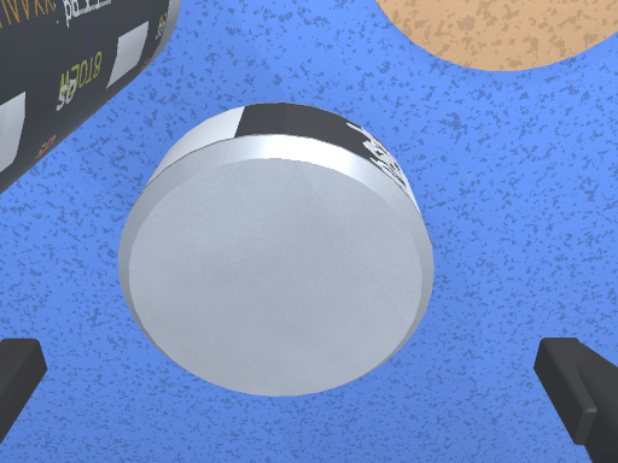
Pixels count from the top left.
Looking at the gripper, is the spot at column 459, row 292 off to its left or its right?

Right.

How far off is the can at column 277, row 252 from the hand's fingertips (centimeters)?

3.0 centimeters.

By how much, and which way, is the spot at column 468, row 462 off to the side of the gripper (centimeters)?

Right: 7.4 centimeters.

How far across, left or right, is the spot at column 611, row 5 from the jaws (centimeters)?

Right: 8.0 centimeters.

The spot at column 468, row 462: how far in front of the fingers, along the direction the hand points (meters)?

0.069 meters.

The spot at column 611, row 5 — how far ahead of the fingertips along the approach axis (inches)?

2.3 inches.

